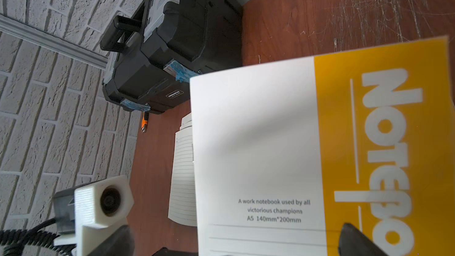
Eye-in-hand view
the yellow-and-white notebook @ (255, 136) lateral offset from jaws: 1.0 centimeters to the right
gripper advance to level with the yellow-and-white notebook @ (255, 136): 5.3 centimeters
